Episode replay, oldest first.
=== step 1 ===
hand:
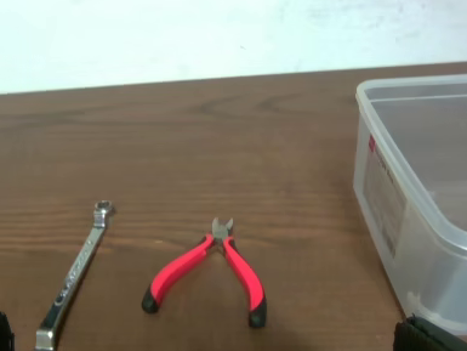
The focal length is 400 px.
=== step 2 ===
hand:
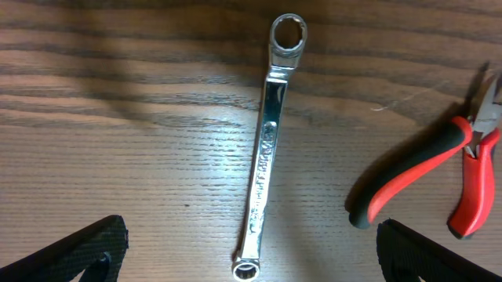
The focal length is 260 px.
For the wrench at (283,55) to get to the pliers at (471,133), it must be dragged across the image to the right.
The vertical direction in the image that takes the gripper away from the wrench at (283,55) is down.
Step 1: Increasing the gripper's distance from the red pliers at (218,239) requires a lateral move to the left.
